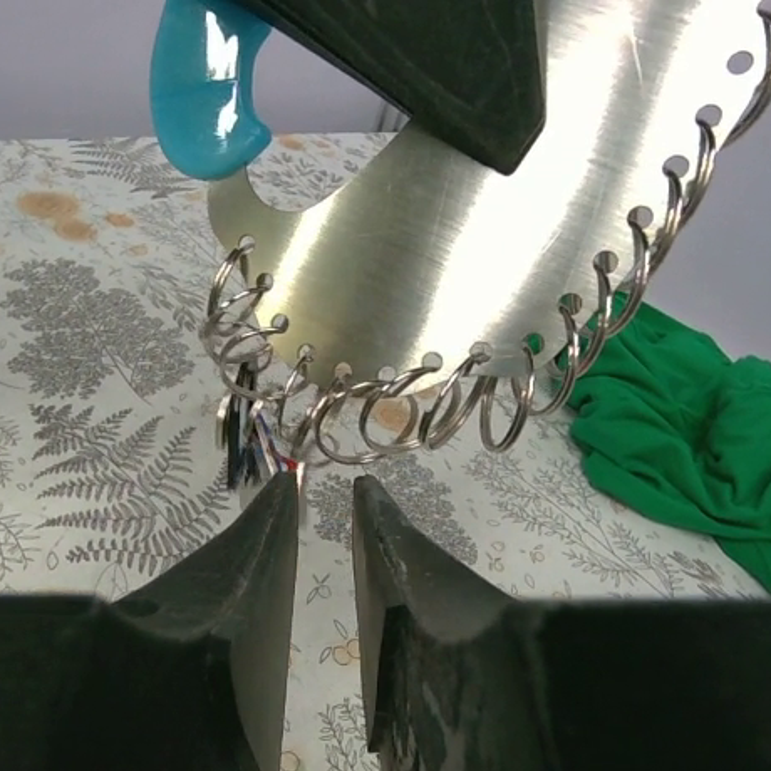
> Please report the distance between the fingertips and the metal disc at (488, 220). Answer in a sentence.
It's 0.068 metres.
